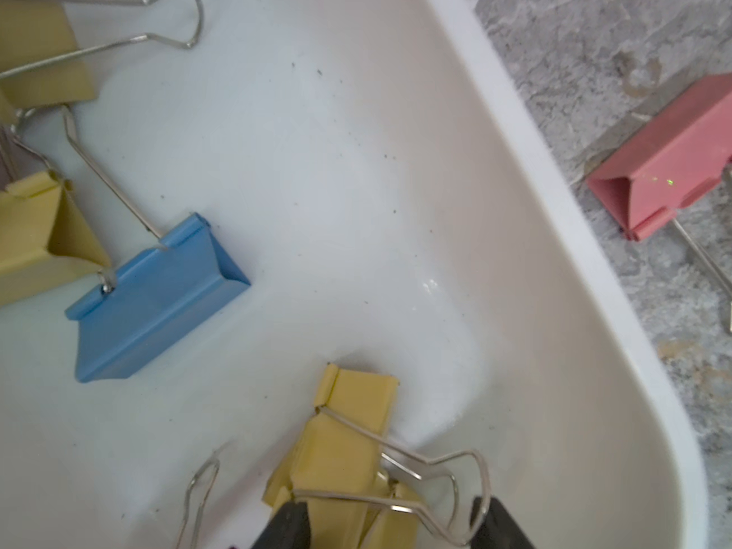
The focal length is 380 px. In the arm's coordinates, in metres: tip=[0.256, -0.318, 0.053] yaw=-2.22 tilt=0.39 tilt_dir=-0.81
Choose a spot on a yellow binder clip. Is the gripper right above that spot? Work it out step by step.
Yellow binder clip: pixel (356, 421)
Spot straight below the gripper: (383, 451)
Offset right in the image ≈ -0.009 m
Offset up in the image ≈ 0.017 m
Image right, in the arm's axes = (cos(yaw), sin(yaw)) = (cos(-2.22), sin(-2.22)) = (-0.605, -0.797)
Image up, in the arm's axes = (-sin(yaw), cos(yaw)) = (0.797, -0.605)
Move = offset right * image right + offset up * image up = -0.009 * (-0.605, -0.797) + 0.017 * (0.797, -0.605) = (0.019, -0.003) m
Goal = tip + move = (0.256, -0.318) + (0.019, -0.003) = (0.275, -0.321) m
Length of the move = sqrt(0.019^2 + (-0.003)^2) = 0.019 m
Lined up (within 0.02 m)? 0.019 < 0.02, so yes
